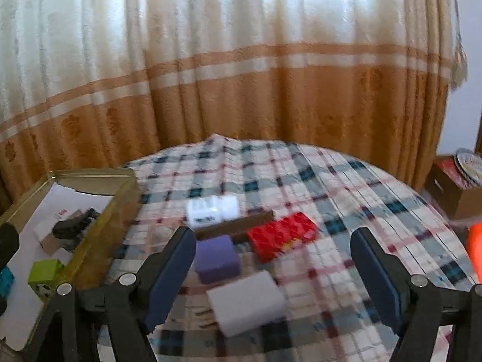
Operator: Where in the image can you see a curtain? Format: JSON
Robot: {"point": [210, 51]}
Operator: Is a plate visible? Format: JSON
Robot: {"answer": false}
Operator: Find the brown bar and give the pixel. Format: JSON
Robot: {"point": [235, 229]}
